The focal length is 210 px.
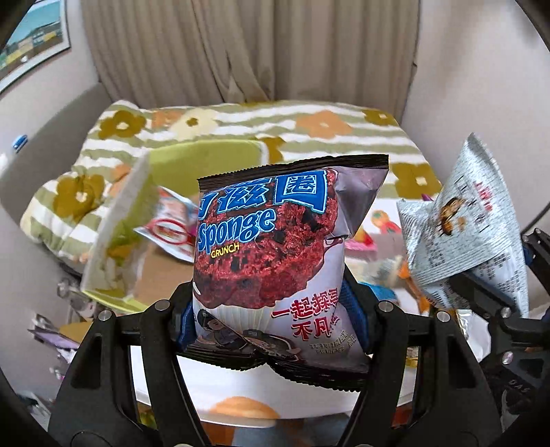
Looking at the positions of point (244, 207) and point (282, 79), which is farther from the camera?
point (282, 79)

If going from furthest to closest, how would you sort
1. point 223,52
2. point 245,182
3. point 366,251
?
point 223,52, point 366,251, point 245,182

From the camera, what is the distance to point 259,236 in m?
0.076

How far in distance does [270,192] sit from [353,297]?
5.6 centimetres

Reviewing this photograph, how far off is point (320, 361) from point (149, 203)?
0.454m

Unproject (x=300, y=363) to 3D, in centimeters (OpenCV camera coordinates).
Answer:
(1.0, 6.0, 6.9)

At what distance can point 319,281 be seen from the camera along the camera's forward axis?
71 millimetres

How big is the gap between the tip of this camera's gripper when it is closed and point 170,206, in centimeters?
29.6

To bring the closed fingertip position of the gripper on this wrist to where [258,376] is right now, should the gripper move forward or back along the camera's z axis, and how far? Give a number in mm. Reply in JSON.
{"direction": "forward", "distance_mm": 128}

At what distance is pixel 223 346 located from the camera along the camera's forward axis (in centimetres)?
7.5

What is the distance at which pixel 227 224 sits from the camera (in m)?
0.082

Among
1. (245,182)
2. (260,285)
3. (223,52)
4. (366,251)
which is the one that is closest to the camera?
(260,285)

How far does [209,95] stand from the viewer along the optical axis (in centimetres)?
120.4

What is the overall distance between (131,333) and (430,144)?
1416mm

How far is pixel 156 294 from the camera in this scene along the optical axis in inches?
12.88

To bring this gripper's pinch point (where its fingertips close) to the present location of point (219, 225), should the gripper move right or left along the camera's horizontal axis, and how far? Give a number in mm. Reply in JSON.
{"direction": "left", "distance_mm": 22}

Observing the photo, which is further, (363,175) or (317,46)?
(317,46)

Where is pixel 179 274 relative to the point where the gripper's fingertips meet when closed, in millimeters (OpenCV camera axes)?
(-182, 79, 227)

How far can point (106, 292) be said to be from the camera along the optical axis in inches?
9.96

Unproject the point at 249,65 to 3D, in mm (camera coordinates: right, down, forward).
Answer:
(-155, -885, 1020)

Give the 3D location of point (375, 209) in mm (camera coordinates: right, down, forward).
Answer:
(235, -12, 454)

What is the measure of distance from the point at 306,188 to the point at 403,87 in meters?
1.547

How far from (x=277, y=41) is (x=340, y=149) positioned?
0.801 m

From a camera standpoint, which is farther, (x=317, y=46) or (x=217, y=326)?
(x=317, y=46)

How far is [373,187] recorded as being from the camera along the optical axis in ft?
0.277

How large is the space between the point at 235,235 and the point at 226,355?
56mm

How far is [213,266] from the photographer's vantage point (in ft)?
0.252
